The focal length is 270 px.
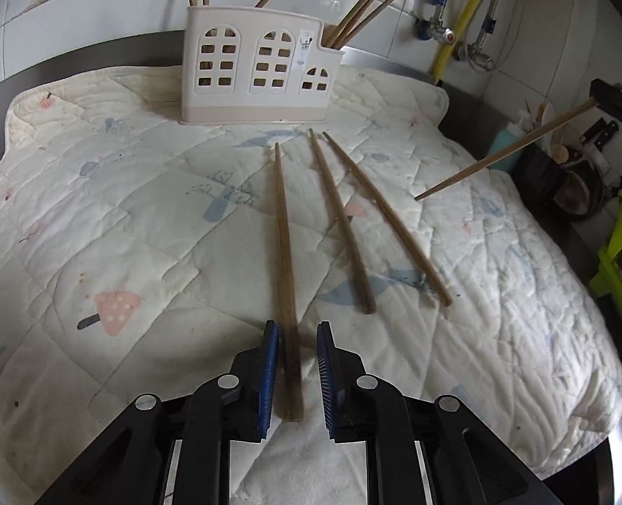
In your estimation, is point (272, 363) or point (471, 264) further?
point (471, 264)

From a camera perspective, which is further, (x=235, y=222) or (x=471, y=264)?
(x=471, y=264)

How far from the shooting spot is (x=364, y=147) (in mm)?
311

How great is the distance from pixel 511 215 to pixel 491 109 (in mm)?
399

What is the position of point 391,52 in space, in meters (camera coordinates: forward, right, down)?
(0.383, 0.153, -0.367)

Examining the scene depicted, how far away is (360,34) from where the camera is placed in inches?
13.48

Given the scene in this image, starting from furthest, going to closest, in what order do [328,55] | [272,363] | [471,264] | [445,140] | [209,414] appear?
[445,140] > [328,55] > [471,264] > [272,363] > [209,414]

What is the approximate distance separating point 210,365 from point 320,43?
13.93 inches

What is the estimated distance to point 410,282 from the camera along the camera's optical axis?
0.556ft

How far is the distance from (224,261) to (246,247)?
17 mm

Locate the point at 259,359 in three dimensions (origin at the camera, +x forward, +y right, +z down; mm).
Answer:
(88, -18, 37)

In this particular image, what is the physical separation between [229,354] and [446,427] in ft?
0.305

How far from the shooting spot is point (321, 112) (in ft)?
1.085

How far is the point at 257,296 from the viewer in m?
0.137

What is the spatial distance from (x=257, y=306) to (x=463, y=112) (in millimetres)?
646

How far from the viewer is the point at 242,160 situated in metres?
0.225

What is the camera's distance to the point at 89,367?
0.085 meters

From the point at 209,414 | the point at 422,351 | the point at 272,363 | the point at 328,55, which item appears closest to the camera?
the point at 209,414

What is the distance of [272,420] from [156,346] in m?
0.061

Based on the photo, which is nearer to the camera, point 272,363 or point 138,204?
point 272,363

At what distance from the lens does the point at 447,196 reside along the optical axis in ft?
0.909

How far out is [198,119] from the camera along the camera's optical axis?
0.265 m

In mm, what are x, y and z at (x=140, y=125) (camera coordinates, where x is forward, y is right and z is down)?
(248, -197, -153)
